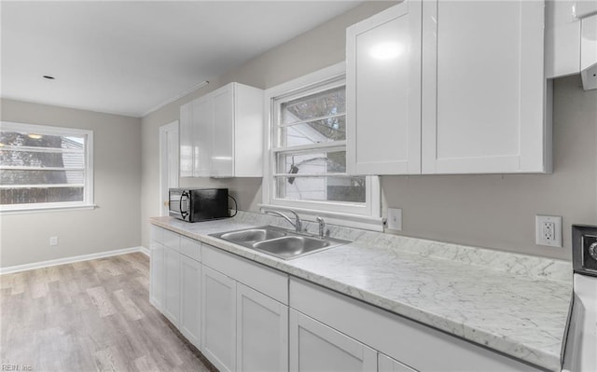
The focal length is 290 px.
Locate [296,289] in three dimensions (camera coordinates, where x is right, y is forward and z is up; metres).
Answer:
(-0.01, 1.37, -0.49)

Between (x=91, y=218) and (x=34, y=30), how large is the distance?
3335 mm

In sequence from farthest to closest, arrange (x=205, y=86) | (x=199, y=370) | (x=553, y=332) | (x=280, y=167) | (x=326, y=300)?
(x=205, y=86), (x=280, y=167), (x=199, y=370), (x=326, y=300), (x=553, y=332)

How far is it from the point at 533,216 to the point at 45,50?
3.70 meters

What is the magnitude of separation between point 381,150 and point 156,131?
14.0 feet

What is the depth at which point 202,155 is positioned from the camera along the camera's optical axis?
2.91m

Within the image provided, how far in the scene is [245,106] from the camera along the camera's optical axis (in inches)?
99.7

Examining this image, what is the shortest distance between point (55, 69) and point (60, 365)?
8.99 ft

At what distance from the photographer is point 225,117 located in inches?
101

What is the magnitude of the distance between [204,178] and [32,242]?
2.96 metres

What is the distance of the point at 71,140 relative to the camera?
4578 mm

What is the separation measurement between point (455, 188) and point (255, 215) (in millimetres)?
1752

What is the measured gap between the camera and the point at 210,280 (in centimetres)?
200

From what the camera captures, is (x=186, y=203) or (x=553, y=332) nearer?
(x=553, y=332)

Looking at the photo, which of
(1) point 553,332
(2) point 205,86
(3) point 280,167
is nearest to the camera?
(1) point 553,332

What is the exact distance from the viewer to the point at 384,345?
40.8 inches

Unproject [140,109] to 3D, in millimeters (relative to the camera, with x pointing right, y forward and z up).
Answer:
(-2542, 4707, 1230)

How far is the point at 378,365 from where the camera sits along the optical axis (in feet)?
3.46

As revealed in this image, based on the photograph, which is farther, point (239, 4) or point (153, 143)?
point (153, 143)

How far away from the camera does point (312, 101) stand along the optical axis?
238cm

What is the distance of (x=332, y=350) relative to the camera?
3.97ft

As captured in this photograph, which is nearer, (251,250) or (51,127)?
(251,250)

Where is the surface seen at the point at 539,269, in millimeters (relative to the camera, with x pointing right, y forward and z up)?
(993, 1205, -346)
